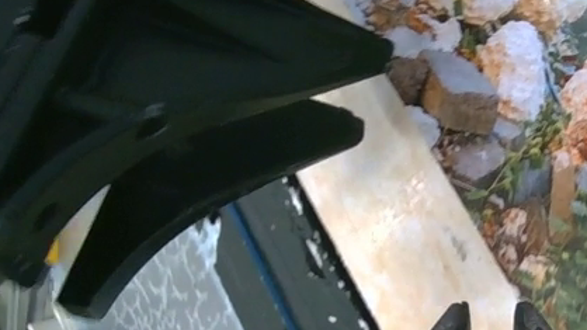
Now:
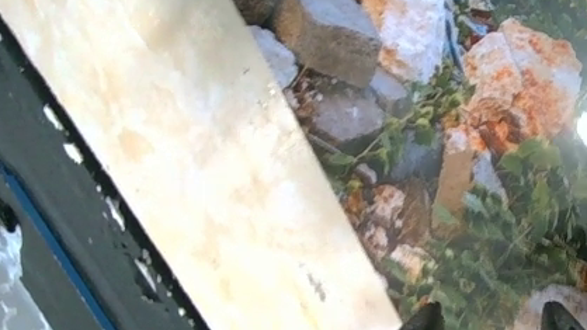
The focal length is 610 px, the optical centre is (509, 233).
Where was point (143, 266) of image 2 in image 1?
[313, 245]
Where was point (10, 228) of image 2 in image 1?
[212, 221]
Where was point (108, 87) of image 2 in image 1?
hidden
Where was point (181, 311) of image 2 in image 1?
[340, 283]
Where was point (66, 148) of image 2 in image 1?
hidden
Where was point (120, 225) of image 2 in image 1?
[298, 210]
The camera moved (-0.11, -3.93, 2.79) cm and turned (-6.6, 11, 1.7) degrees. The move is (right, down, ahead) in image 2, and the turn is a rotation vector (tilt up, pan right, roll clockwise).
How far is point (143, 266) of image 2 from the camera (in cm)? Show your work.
Same point in image 1: (313, 245)
Lens distortion: small
Corrected for the turn = (313, 245) rotated by (6.6, -11, -1.7) degrees = (172, 181)
Disparity in y = 181 − 266 = -85 px
Pixels from centre = 181 − 233 = -52 px
Depth = (focal length × move down − pixels from centre × move ahead) / disparity = (610 × (-3.93) − (-52) × 2.79) / (-85) = (-2397.3 − (-145.08)) / (-85) = -2252.22 / (-85) = 26.5 cm
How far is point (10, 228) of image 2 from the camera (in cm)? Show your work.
Same point in image 1: (212, 221)
Lens distortion: too large to triangulate
Depth by eye ≈ 30.2 cm
